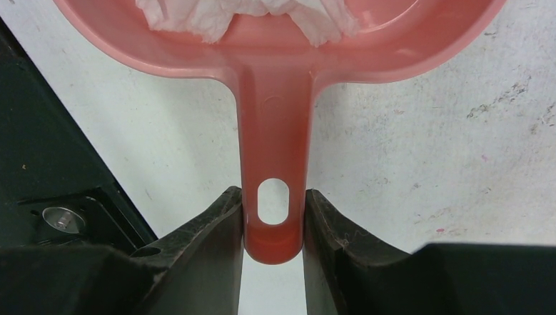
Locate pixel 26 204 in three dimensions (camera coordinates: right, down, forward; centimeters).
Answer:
(-18.4, 3.4, 22.5)

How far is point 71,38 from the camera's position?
14.9 centimetres

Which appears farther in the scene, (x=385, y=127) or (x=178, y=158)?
(x=178, y=158)

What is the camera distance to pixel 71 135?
0.616ft

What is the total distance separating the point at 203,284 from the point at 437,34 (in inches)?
4.17

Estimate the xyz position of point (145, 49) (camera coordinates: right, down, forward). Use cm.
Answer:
(-4.6, -3.8, 10.8)

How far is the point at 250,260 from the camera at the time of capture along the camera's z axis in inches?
10.31

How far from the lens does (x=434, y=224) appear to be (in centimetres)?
22.3

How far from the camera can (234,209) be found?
0.116 metres

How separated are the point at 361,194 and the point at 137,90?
15.1cm

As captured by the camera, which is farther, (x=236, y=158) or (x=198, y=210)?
(x=198, y=210)

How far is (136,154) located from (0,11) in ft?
0.305

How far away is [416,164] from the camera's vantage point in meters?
0.189

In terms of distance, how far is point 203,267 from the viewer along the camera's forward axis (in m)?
0.072

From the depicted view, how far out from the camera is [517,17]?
13.4 centimetres

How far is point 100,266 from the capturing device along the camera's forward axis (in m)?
0.037

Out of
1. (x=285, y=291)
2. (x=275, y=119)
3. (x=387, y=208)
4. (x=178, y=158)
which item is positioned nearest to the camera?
(x=275, y=119)

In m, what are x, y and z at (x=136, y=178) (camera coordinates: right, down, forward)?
(-0.095, 0.014, 0.207)

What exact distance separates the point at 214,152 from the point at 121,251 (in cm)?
13.4

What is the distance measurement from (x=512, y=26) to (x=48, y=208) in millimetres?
305

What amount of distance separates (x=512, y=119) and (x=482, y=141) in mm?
18

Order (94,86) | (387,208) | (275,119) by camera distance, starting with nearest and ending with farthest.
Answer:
(275,119)
(94,86)
(387,208)

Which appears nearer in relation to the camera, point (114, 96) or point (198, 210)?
point (114, 96)
